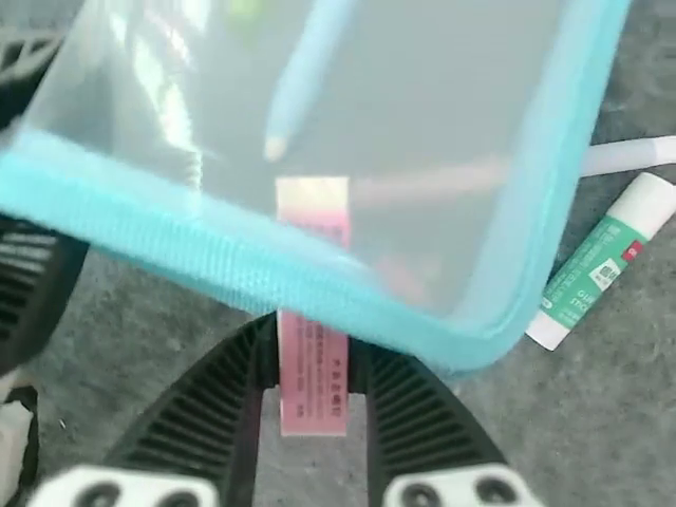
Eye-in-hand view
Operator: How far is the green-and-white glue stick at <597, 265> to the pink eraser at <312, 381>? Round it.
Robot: 0.14 m.
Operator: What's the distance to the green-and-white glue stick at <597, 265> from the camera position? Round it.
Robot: 0.20 m.
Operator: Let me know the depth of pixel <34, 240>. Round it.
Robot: 0.10 m.
